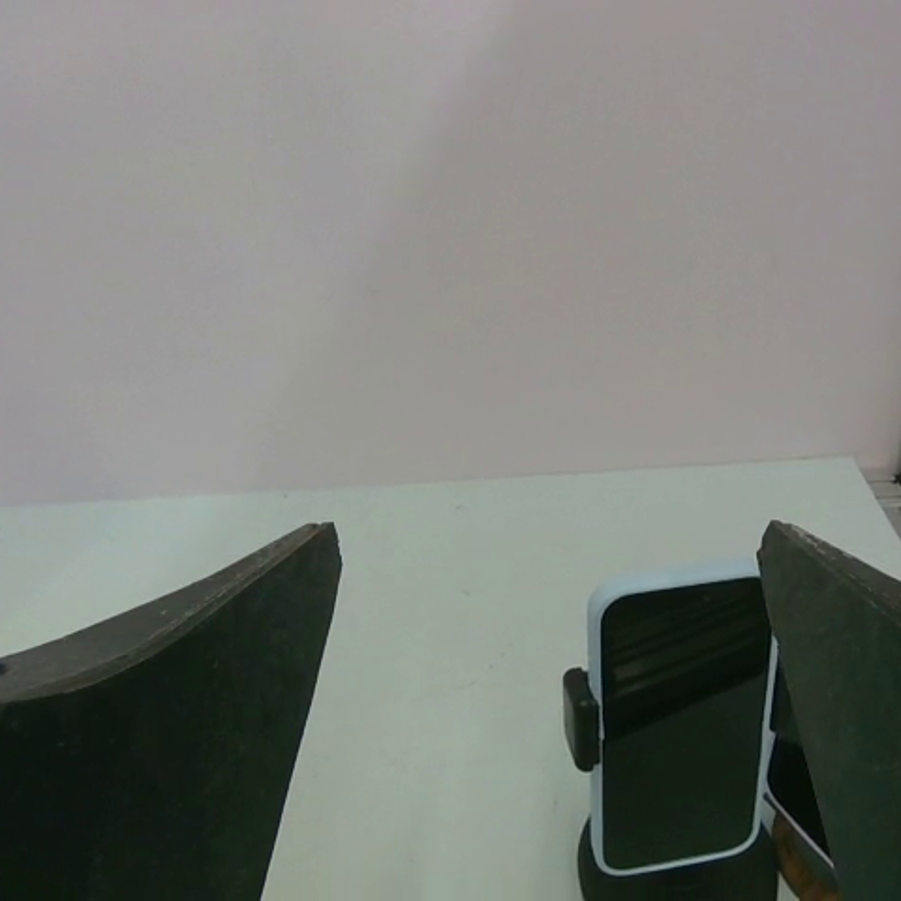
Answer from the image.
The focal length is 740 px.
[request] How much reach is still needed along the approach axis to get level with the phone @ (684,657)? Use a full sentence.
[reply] The axial distance from the jaws to the phone @ (684,657) is 31 millimetres.
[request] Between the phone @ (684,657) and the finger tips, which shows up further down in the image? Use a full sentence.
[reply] In the image, the phone @ (684,657) appears further down.
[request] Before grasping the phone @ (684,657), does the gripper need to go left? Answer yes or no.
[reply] No.
